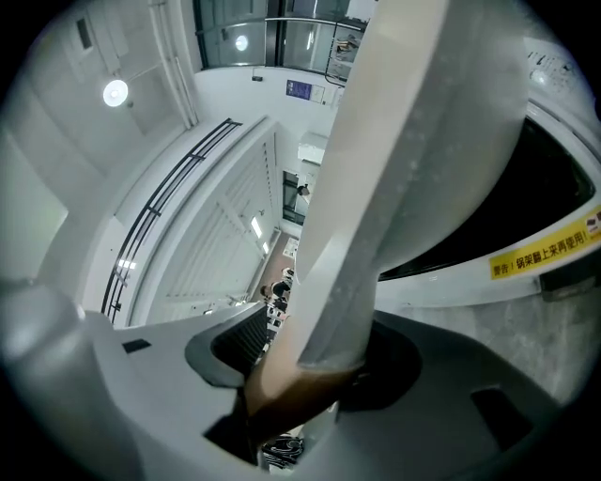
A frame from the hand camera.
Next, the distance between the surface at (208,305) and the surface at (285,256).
3.37 metres.
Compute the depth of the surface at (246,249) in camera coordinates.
4.46 metres.
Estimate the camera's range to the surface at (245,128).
2.08 metres.
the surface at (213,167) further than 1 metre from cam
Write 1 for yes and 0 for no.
1
